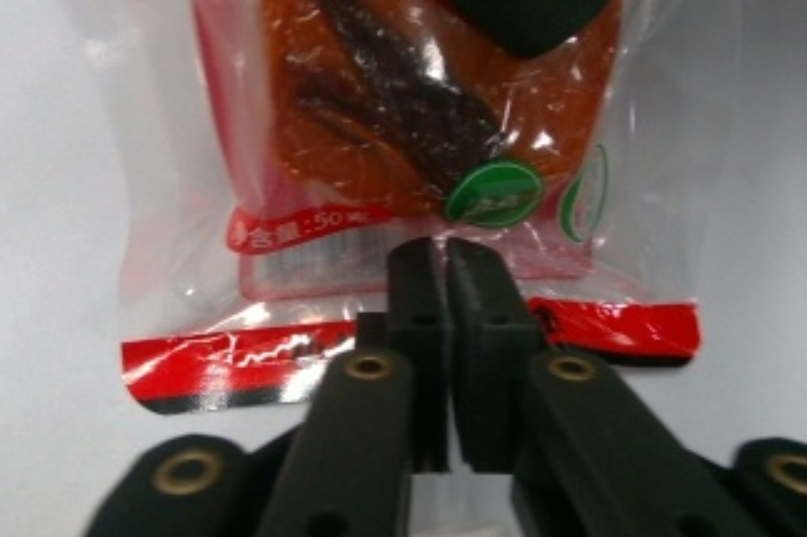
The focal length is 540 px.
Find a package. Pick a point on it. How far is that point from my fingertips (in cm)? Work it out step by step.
Where the fingertips would meet: at (450, 309), depth ≈ 11.2 cm
Package: at (338, 131), depth ≈ 9.4 cm
Forward = object depth - fingertip depth = 9.4 - 11.2 = -1.8 cm
Right of the fingertips ≈ -2.1 cm
Down from the fingertips ≈ -3.1 cm
Total distance = √(forward² + right² + down²) = √((-1.8)² + (-2.1)² + (-3.1)²) = 4.2 cm
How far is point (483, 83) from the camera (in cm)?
9.3
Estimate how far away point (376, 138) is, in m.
0.094
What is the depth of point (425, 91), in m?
0.092
